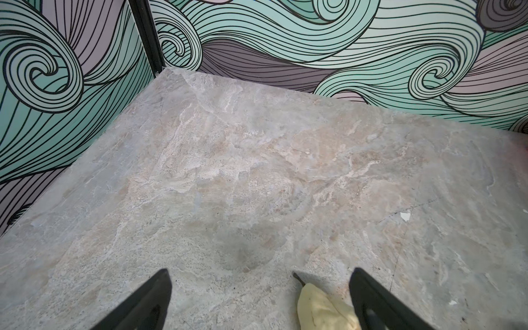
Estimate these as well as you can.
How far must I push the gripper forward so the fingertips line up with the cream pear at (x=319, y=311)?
1.7in or so.
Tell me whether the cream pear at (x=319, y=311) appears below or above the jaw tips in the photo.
The cream pear at (x=319, y=311) appears below the jaw tips in the photo.
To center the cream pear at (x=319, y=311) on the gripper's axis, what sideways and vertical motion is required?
Go 2.4in right and 4.5in down.
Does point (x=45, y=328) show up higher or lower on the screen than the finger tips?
In the frame, point (x=45, y=328) appears lower than the finger tips.
